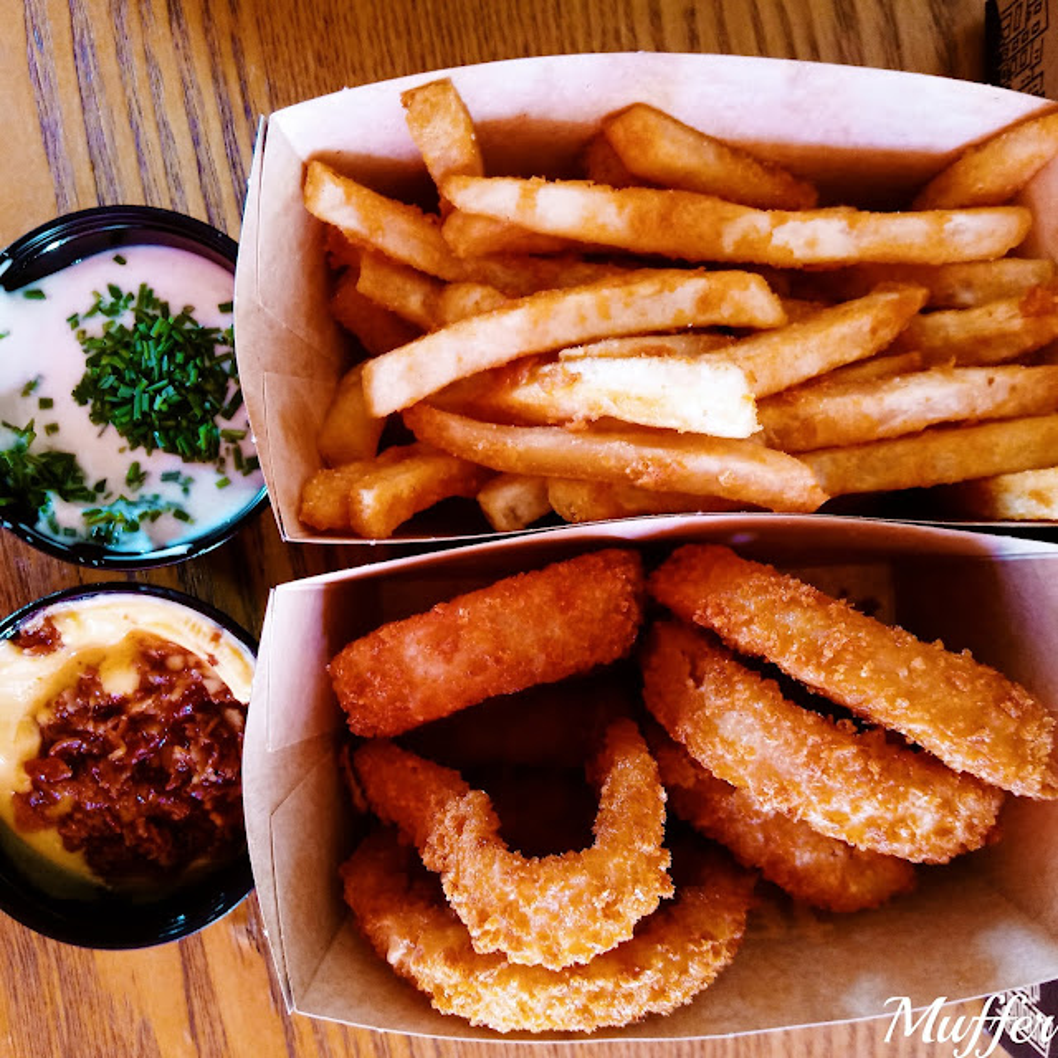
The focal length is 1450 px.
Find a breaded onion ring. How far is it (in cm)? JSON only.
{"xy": [538, 989], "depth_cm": 26.1}
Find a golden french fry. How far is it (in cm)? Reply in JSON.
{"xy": [738, 222], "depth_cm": 27.0}
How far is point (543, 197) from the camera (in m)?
0.264
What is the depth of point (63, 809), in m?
0.302
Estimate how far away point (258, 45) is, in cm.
31.8
